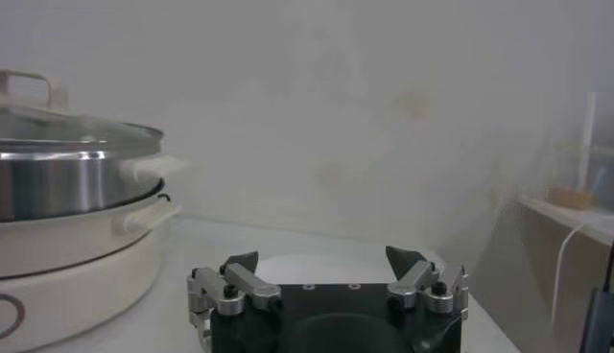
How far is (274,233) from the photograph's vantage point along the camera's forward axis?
70.1 centimetres

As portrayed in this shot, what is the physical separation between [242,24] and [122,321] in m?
0.573

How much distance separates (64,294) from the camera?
321 millimetres

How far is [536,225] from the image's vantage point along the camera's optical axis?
0.725 metres

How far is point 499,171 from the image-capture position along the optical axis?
700mm

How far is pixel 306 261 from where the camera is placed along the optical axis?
0.556 meters

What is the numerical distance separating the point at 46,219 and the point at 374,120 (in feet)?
1.884

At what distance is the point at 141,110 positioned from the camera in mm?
691

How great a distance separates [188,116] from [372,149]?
1.344 feet

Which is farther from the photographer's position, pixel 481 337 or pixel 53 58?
pixel 53 58

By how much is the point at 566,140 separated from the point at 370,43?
18.79 inches

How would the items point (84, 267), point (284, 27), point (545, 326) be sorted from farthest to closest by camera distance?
1. point (545, 326)
2. point (284, 27)
3. point (84, 267)

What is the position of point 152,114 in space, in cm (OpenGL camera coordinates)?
(-34.6, 14.9, -69.2)

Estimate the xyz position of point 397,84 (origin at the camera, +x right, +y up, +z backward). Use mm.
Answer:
(186, 206, -667)

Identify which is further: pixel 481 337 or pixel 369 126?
pixel 369 126

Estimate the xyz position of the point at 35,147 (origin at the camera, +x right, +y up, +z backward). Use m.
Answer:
(-0.244, 0.031, -0.279)

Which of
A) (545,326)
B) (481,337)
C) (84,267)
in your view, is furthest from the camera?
(545,326)

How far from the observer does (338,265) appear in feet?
1.862

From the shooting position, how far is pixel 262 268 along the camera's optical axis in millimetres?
508

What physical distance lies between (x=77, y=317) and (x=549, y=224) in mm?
889

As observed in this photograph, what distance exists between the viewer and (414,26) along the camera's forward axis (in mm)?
643

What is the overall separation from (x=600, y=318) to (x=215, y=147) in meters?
0.716

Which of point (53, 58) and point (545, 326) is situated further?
point (545, 326)
